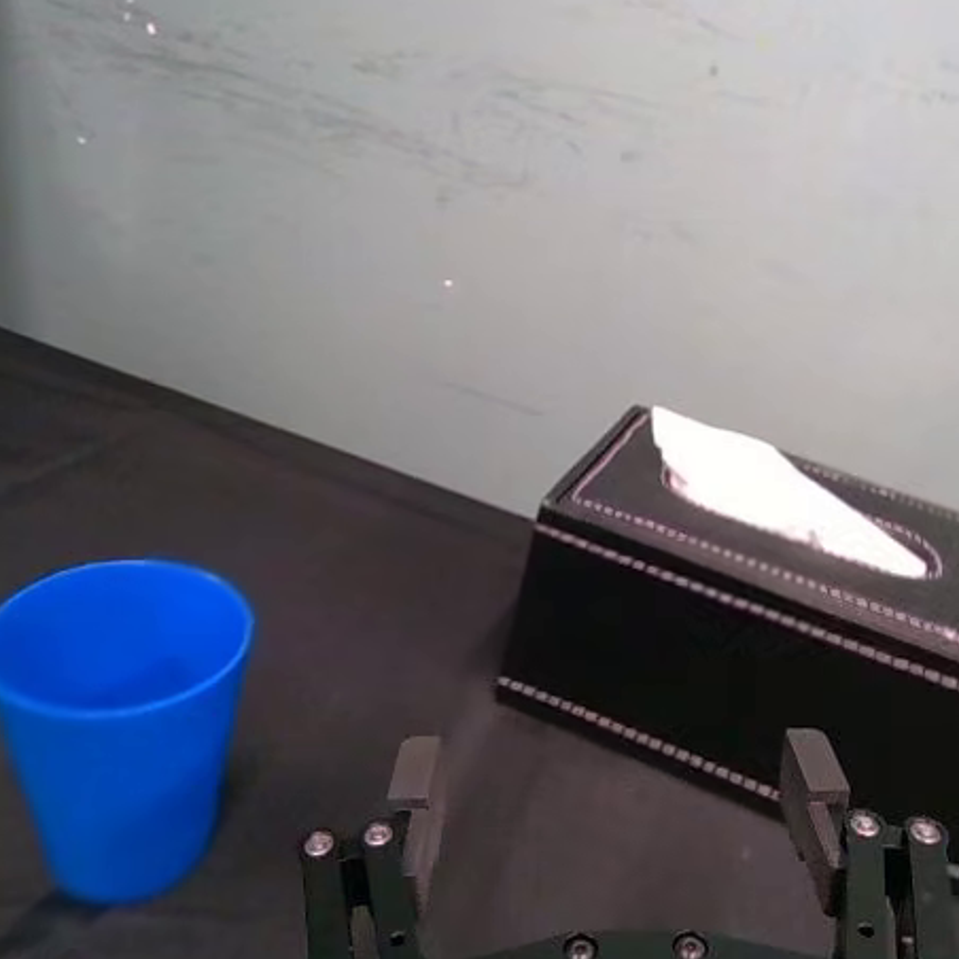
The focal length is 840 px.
What length does the blue cup at (111,667) have? Measure in inches. Tell me briefly.

The maximum extent of the blue cup at (111,667) is roughly 3.6 in.

What depth does the camera see the blue cup at (111,667) at? Measure in inches. Tell me briefly.

The distance from the camera to the blue cup at (111,667) is 9.9 in.

